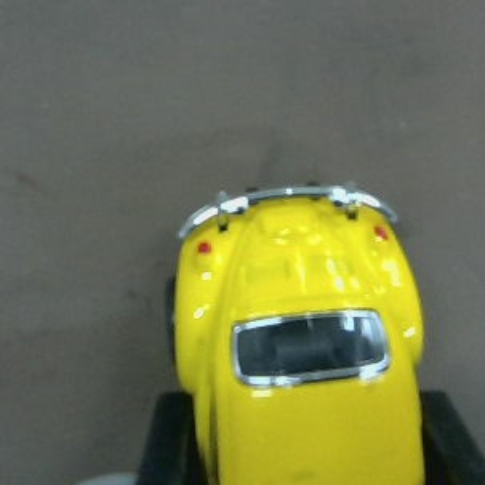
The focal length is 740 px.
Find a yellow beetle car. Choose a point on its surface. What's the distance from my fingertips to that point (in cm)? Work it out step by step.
Where the fingertips would meet: pixel (301, 434), depth ≈ 16.0 cm
Yellow beetle car: pixel (298, 335), depth ≈ 12.3 cm
Ahead = object depth − fingertip depth = 12.3 − 16.0 = -3.7 cm
Right of the fingertips ≈ -0.3 cm
Down from the fingertips ≈ -3.0 cm
Distance = √(ahead² + right² + down²) = √((-3.7)² + (-0.3)² + (-3.0)²) = 4.8 cm
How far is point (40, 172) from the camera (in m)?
0.148
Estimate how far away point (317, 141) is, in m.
0.152
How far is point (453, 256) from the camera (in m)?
0.159
